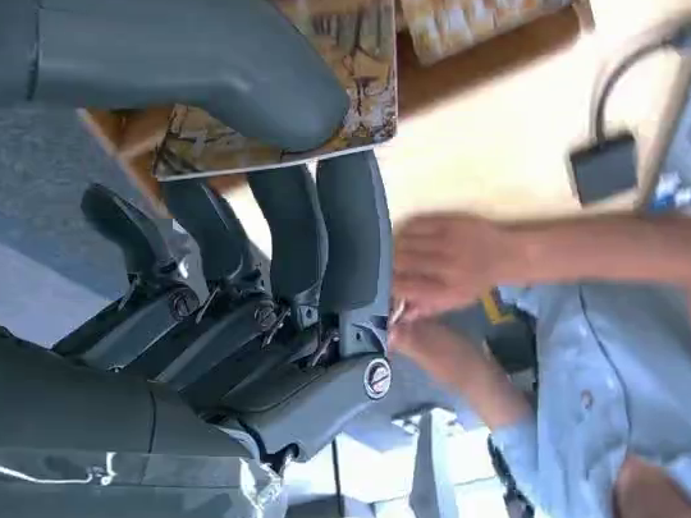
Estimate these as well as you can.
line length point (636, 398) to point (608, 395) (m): 0.032
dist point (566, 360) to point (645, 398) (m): 0.102
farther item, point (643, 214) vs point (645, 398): point (645, 398)
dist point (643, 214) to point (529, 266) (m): 0.129
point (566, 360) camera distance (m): 0.676
